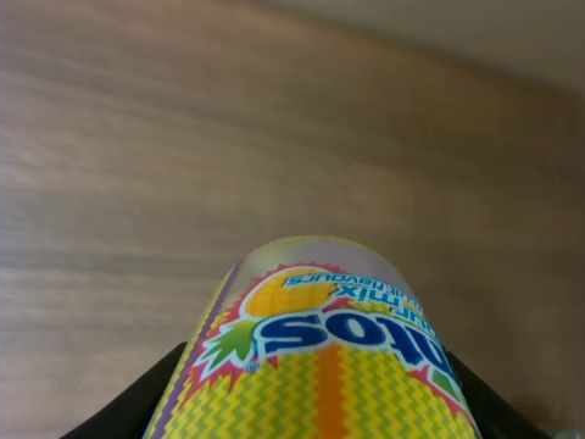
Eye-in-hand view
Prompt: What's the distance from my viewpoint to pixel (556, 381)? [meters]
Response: Approx. 0.412 m.

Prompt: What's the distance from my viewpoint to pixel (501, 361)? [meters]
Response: Approx. 0.391 m.

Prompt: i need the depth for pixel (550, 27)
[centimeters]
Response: Approx. 38.3 cm.

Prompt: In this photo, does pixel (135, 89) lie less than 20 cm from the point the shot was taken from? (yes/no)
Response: No.

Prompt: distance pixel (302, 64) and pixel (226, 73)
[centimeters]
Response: Approx. 7.3 cm.

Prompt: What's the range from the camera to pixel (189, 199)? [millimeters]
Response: Approx. 308 mm.

